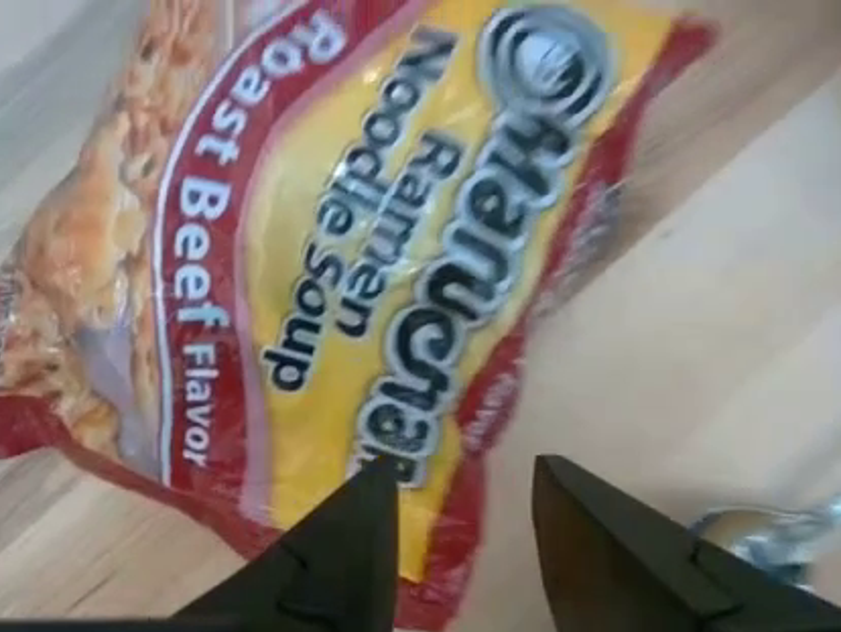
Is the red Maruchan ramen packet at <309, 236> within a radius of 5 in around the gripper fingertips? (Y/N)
Y

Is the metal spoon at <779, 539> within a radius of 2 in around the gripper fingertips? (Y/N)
N

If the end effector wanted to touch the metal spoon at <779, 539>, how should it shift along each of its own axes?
3.1 in to the right; 1.4 in down; 1.5 in forward

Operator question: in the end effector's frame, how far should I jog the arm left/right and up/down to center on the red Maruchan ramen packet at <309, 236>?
1.1 in to the left; 1.5 in up

